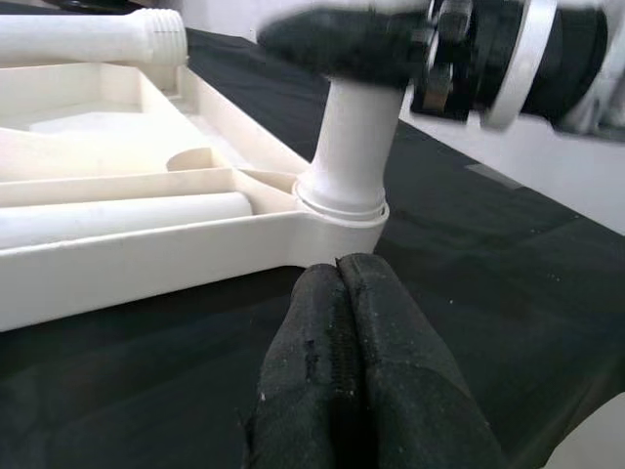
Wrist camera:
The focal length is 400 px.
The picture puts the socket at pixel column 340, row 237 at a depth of 23.0 cm.
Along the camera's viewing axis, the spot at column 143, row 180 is 21.6 cm out.
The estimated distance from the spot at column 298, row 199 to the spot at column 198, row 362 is 10.1 cm.
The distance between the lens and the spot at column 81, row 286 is 17.9 cm.
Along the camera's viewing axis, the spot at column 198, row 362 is 18.3 cm out.
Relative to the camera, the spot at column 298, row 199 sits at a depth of 23.1 cm.
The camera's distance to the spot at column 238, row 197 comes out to 23.4 cm.
